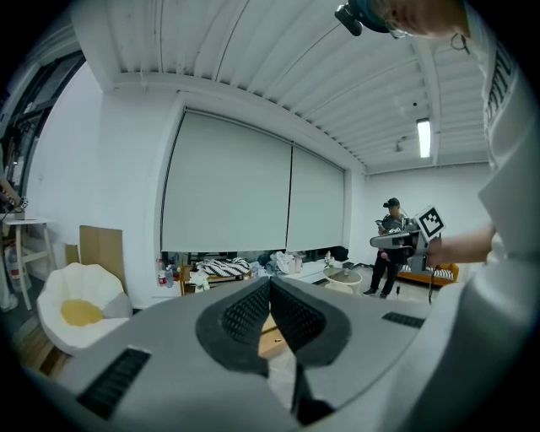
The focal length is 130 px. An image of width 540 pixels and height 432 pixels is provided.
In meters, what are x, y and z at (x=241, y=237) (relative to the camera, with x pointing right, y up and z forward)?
(-0.379, -0.287, 1.684)

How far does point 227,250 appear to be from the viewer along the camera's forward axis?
1.587 meters

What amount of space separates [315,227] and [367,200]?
235.2cm

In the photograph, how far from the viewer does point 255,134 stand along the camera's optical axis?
1.739 metres

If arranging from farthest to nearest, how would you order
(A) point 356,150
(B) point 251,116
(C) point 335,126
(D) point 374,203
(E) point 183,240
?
(D) point 374,203
(A) point 356,150
(C) point 335,126
(B) point 251,116
(E) point 183,240

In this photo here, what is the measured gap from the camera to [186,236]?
4.389 ft

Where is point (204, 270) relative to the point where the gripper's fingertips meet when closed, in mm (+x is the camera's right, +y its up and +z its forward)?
(-618, -455, 957)

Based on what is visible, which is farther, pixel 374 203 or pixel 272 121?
pixel 374 203

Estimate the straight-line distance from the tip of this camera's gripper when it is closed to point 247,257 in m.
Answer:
2.169

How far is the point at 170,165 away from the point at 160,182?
0.280 metres

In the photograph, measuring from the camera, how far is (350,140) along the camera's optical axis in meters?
2.207

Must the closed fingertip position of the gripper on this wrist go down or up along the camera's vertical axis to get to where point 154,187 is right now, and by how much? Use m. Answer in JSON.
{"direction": "up", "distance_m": 0.339}

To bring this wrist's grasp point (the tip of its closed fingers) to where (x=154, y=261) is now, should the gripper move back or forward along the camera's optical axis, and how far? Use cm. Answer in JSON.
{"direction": "forward", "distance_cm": 89.2}

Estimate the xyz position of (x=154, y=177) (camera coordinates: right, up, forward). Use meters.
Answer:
(-1.153, 0.390, 0.993)

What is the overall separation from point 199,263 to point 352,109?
9.676ft

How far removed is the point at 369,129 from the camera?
172.6cm

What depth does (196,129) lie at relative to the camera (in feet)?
4.355

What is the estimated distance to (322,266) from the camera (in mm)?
2324

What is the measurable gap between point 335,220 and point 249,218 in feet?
6.848

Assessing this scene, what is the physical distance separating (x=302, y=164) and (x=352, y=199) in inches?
65.29

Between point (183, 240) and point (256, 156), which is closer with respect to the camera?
point (183, 240)

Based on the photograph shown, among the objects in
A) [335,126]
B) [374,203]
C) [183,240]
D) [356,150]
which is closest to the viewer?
[183,240]

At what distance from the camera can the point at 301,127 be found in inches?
72.27

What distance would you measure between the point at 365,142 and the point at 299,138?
1.577 m

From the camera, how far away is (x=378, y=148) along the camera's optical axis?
2.191 metres

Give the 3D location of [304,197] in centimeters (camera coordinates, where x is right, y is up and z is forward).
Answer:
(62.3, 35.1, 224.8)

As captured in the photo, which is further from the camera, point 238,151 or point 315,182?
point 315,182
